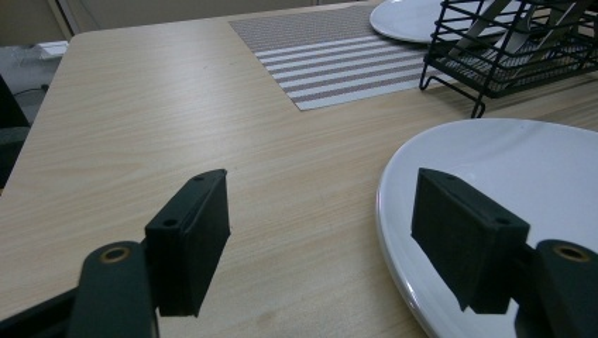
**Question:** Point (105, 230) or point (102, 72), which one's closer?
A. point (105, 230)
B. point (102, 72)
**Answer:** A. point (105, 230)

**Question:** please estimate depth for point (418, 89)
A. 163 mm
B. 304 mm
**Answer:** B. 304 mm

**Question:** Would you say point (253, 295) is behind point (243, 223), depth-wise, from the camera's view?
A. Yes
B. No
**Answer:** B. No

**Question:** What distance separates point (243, 223) from point (418, 89)?
A. 226 mm
B. 339 mm
**Answer:** A. 226 mm

**Question:** Compare the depth of point (564, 217) and point (213, 242). Which is farther?
A. point (564, 217)
B. point (213, 242)
**Answer:** A. point (564, 217)

**Question:** Measure point (253, 295) to point (564, 217), straight line.
A. 182 mm
B. 400 mm
**Answer:** A. 182 mm

